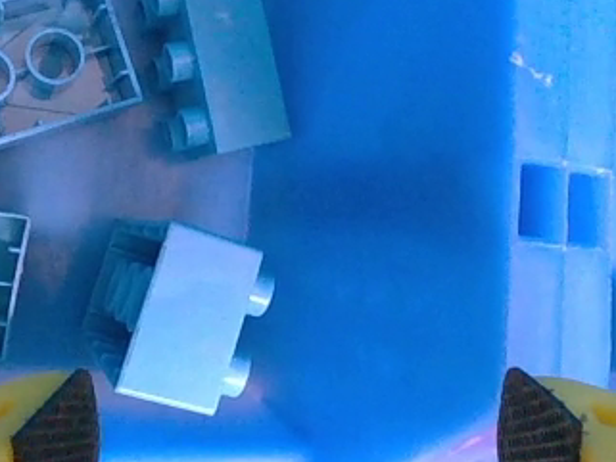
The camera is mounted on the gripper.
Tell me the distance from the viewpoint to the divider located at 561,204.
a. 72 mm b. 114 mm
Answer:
b.
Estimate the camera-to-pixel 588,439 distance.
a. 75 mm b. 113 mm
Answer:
a.
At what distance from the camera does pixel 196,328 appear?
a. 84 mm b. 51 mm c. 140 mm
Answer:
c.
